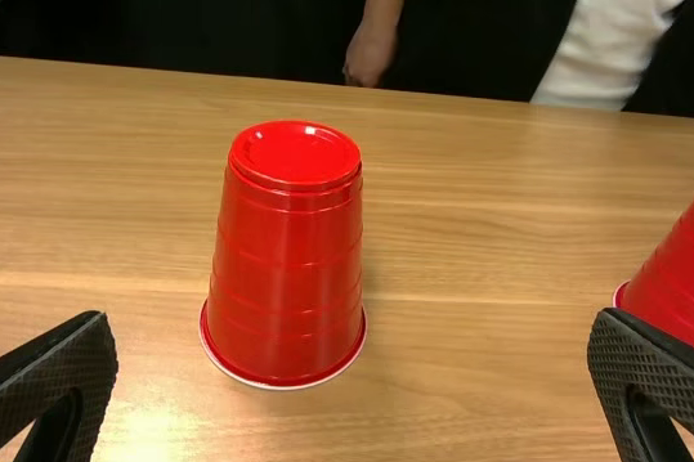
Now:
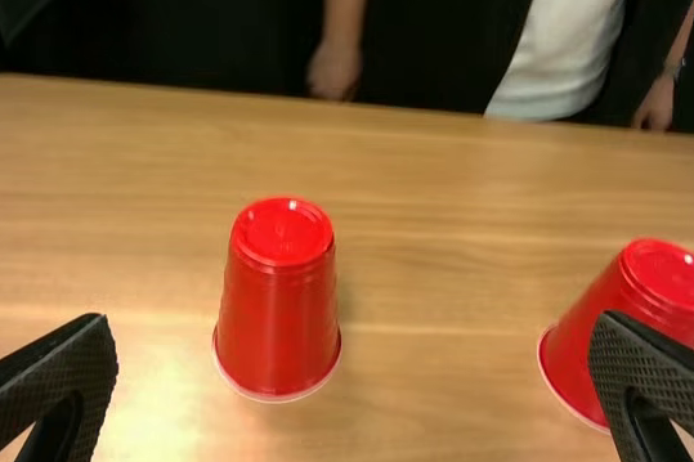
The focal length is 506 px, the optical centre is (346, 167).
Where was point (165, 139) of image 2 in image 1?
[147, 112]
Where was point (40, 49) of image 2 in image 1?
[16, 35]
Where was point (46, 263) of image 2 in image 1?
out of view
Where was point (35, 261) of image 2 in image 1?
out of view
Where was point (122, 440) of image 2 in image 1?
hidden
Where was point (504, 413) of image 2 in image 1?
[562, 391]
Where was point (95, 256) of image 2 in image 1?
[55, 220]
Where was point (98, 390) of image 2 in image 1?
on the gripper
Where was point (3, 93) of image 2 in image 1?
out of view
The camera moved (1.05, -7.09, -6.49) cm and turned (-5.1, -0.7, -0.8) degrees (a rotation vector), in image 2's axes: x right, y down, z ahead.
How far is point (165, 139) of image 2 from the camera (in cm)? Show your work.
Match in image 1: (147, 112)
Lens distortion: small
With the camera's turn undone = (147, 112) rotated by (5.1, 0.7, 0.8) degrees = (152, 63)
Shift in y = 63 - 139 = -76 px
Pixels from centre = 63 - 167 = -104 px
Depth = (focal length × move down - pixels from centre × move ahead) / shift = (506 × (-7.09) - (-104) × (-6.49)) / (-76) = (-3587.54 - 674.96) / (-76) = -4262.5 / (-76) = 56.1 cm
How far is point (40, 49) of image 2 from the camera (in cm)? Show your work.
Match in image 1: (16, 35)
Lens distortion: small
With the camera's turn undone = (16, 35) rotated by (5.1, 0.7, 0.8) degrees = (18, -18)
Shift in y = -18 - 49 = -67 px
Pixels from centre = -18 - 167 = -185 px
Depth = (focal length × move down - pixels from centre × move ahead) / shift = (506 × (-7.09) - (-185) × (-6.49)) / (-67) = (-3587.54 - 1200.65) / (-67) = -4788.19 / (-67) = 71.5 cm
